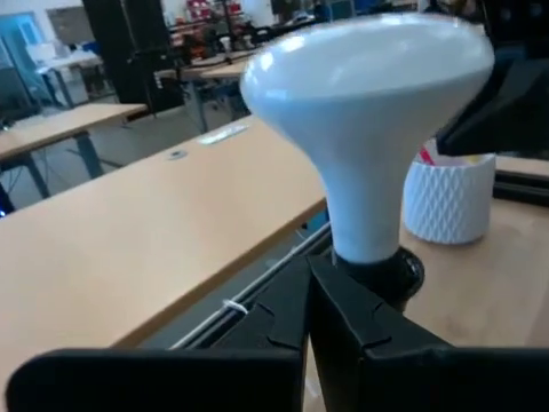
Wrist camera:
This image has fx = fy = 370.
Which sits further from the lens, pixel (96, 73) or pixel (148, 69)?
pixel (96, 73)
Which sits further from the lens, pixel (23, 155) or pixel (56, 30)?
pixel (56, 30)
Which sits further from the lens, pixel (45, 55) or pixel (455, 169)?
pixel (45, 55)
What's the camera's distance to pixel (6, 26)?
4.25 metres
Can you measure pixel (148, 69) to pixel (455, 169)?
3.60 metres
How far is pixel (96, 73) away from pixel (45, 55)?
0.65 metres
